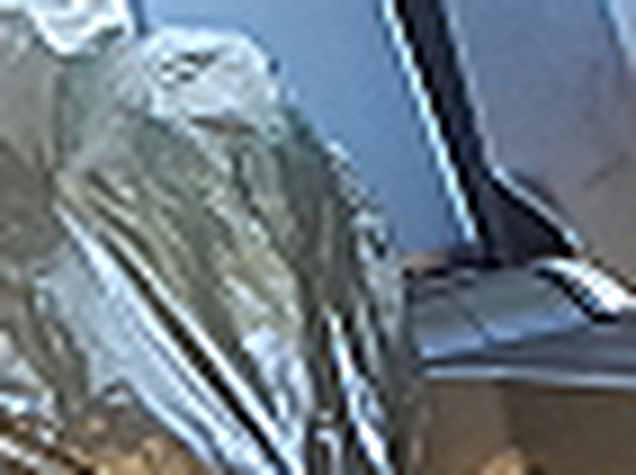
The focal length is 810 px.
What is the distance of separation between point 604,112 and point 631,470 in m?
0.377

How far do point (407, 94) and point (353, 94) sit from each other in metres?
0.038

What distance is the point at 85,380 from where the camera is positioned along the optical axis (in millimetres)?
130

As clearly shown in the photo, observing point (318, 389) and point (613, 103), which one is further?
point (613, 103)

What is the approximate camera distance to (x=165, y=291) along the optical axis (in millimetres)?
163

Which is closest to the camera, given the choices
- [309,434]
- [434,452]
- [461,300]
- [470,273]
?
[309,434]

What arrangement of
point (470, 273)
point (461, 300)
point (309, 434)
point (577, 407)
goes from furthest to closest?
1. point (470, 273)
2. point (461, 300)
3. point (577, 407)
4. point (309, 434)

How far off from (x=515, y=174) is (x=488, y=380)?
0.280 m

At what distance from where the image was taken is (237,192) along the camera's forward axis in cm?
15.6

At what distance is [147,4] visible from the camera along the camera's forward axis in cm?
50.7

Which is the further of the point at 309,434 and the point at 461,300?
the point at 461,300

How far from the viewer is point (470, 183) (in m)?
0.539

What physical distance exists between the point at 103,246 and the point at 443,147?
16.14 inches

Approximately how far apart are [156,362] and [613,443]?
0.157 m

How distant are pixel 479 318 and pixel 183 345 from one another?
275 mm

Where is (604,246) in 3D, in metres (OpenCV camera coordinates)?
(0.176, 0.006, 0.549)

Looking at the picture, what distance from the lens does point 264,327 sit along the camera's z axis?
0.511ft

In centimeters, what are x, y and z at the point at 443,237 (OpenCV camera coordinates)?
(7.7, 0.0, 53.4)

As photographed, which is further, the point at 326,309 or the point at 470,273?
the point at 470,273

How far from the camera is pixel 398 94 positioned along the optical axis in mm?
553

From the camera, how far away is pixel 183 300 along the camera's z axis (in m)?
0.162

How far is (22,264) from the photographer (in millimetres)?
155

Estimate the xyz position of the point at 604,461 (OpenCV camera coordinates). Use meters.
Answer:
(0.080, 0.064, 0.246)
